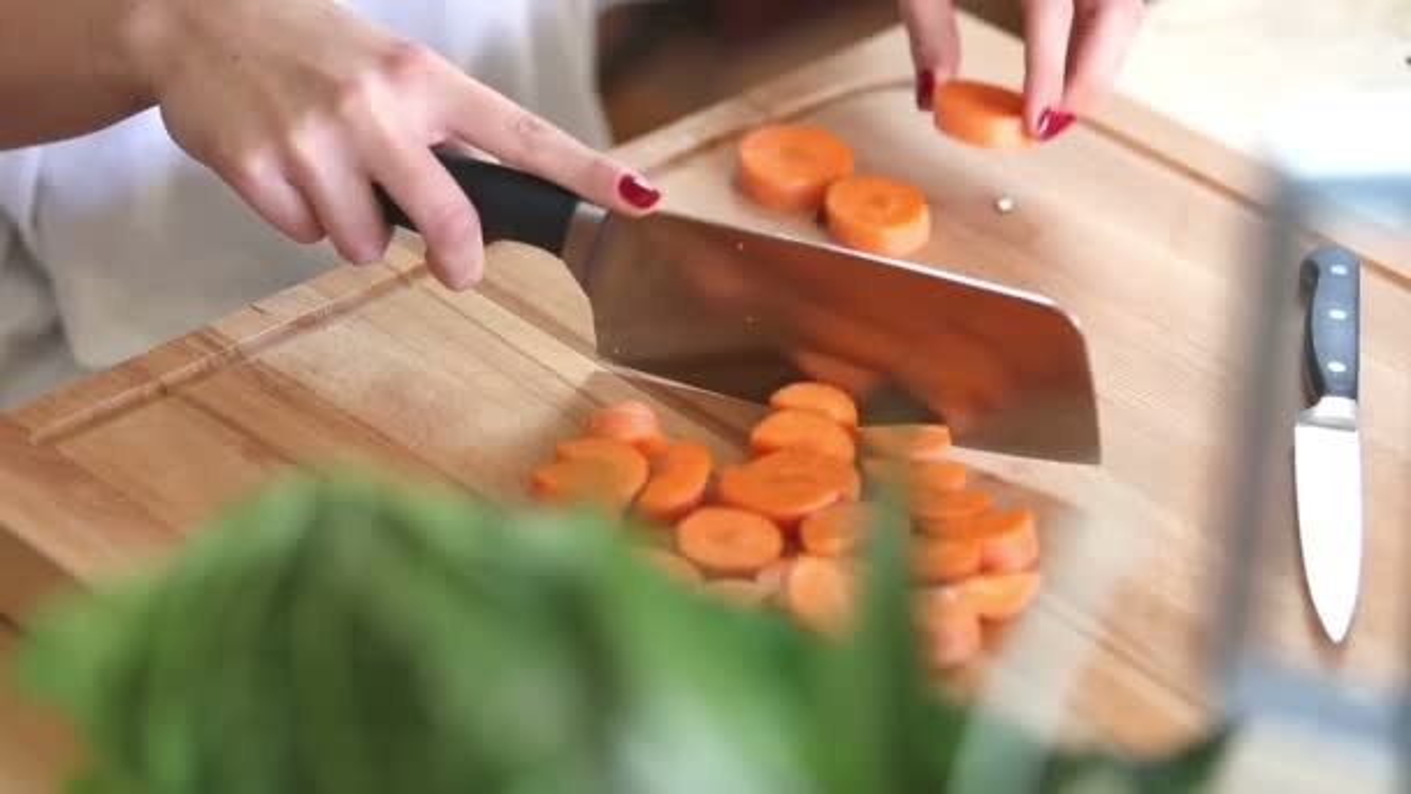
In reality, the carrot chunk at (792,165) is 44 millimetres wide.
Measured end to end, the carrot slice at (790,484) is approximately 46 millimetres.
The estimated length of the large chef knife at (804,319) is 256 millimetres.
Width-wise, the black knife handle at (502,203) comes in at 25 millimetres.
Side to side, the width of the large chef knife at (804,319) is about 57 millimetres.
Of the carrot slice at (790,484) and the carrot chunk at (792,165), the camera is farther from the carrot chunk.
